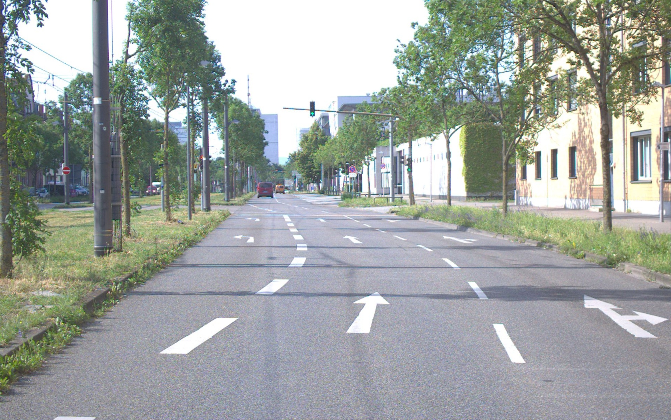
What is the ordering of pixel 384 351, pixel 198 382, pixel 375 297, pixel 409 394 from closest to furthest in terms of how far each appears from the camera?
pixel 409 394, pixel 198 382, pixel 384 351, pixel 375 297

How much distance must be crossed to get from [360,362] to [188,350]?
1.70 meters

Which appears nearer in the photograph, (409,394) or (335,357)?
(409,394)

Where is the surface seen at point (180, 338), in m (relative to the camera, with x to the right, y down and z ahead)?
(-1.56, 1.35, 12.27)

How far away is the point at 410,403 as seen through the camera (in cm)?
864

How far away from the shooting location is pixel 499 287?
62.9 feet

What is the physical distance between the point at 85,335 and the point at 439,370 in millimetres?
3820

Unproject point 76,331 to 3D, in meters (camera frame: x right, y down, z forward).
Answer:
(-2.55, 1.24, 11.89)

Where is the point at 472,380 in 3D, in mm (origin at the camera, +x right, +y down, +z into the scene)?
(1130, 1407, 9696)

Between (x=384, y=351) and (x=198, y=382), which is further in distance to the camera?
(x=384, y=351)

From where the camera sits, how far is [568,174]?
62853 millimetres

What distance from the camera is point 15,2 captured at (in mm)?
16700

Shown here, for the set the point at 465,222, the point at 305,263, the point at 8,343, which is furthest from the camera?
the point at 465,222

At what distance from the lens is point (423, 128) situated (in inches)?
2775

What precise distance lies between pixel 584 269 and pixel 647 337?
412 inches

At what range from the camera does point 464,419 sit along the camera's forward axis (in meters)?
8.08

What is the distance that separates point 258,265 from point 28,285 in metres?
8.05

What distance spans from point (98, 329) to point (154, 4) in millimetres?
17245

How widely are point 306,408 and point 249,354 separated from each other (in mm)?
2768

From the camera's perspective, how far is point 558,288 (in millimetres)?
18825

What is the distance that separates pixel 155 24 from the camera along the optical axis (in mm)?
29324

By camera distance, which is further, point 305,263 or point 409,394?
point 305,263

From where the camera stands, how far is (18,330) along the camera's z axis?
11.3 metres
